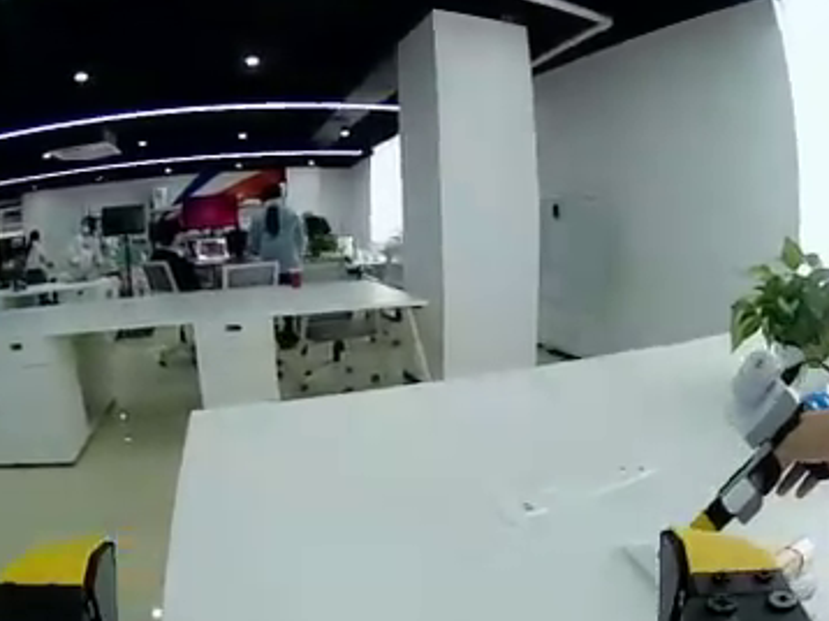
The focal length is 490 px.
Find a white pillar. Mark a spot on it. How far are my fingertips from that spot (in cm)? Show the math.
Where the fingertips would meet: pixel (371, 509), depth ≈ 12.4 cm
White pillar: pixel (468, 186), depth ≈ 283.8 cm
Ahead = object depth − fingertip depth = 283.8 − 12.4 = 271.4 cm
Right of the fingertips ≈ 52.9 cm
Down from the fingertips ≈ -85.6 cm
Straight-line distance = √(ahead² + right² + down²) = √(271.4² + 52.9² + (-85.6)²) = 289.5 cm
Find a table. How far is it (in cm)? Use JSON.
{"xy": [380, 501], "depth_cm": 67.6}
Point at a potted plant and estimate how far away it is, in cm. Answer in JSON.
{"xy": [802, 302], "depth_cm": 79.4}
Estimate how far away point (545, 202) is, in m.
3.692
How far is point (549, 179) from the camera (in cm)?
377.3
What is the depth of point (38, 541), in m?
1.482
